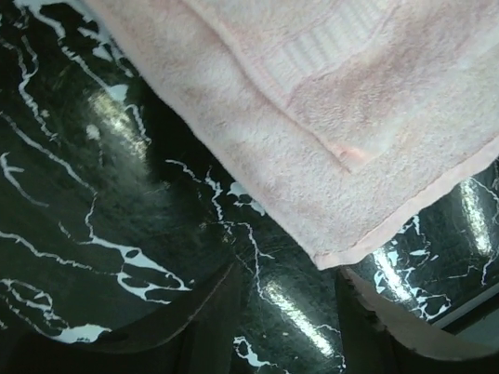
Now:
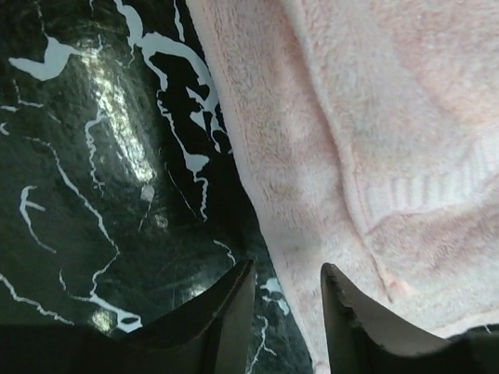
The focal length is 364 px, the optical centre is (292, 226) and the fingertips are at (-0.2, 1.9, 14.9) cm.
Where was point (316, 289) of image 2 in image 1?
[274, 180]
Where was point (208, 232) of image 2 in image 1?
[157, 152]
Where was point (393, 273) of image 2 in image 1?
[335, 141]
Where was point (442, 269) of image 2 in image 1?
[370, 117]
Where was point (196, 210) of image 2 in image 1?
[139, 136]
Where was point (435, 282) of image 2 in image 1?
[373, 133]
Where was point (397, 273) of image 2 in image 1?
[336, 138]
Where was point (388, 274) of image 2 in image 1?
[333, 144]
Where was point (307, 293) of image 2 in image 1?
[267, 186]
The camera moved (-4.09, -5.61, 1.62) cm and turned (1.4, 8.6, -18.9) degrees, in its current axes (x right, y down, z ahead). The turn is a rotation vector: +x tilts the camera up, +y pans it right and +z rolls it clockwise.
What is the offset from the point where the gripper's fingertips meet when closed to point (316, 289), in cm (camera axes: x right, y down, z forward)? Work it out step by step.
In image 1: (274, 180)
Lens distortion: small
Corrected for the turn = (274, 180) rotated by (-1.4, -8.6, 18.9) degrees = (234, 176)
Disparity in y = 176 − 289 = -113 px
Pixels from centre = 176 − 226 = -50 px
Depth = (focal length × move down − pixels from centre × move ahead) ÷ disparity = (364 × (-5.61) − (-50) × 1.62) ÷ (-113) = (-2042.04 − (-81)) ÷ (-113) = -1961.04 ÷ (-113) = 17.4 cm
Right of the camera = (x − centre x) × depth ÷ focal length = (316 − 292) × 17.4 ÷ 364 = 1.1 cm
Down from the camera = (y − centre y) × depth ÷ focal length = (289 − 226) × 17.4 ÷ 364 = 3.0 cm
Offset = (right, down, depth) − fingertips = (1.1, 3.0, 17.4) − (-0.2, 1.9, 14.9) = (1.3, 1.1, 2.5) cm
Would the fingertips close on that exact spot? no
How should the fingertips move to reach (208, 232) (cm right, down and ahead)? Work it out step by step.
In image 1: (157, 152)
Lens distortion: small
Corrected for the turn = (157, 152) rotated by (-1.4, -8.6, 18.9) degrees = (126, 105)
Disparity in y = 105 − 232 = -127 px
Pixels from centre = 105 − 226 = -121 px
Depth = (focal length × move down − pixels from centre × move ahead) ÷ disparity = (364 × (-5.61) − (-121) × 1.62) ÷ (-127) = (-2042.04 − (-196.02)) ÷ (-127) = -1846.02 ÷ (-127) = 14.5 cm
Right of the camera = (x − centre x) × depth ÷ focal length = (208 − 292) × 14.5 ÷ 364 = -3.3 cm
Down from the camera = (y − centre y) × depth ÷ focal length = (232 − 226) × 14.5 ÷ 364 = 0.2 cm
Offset = (right, down, depth) − fingertips = (-3.3, 0.2, 14.5) − (-0.2, 1.9, 14.9) = (-3.1, -1.7, -0.4) cm
Would the fingertips close on that exact spot? maybe
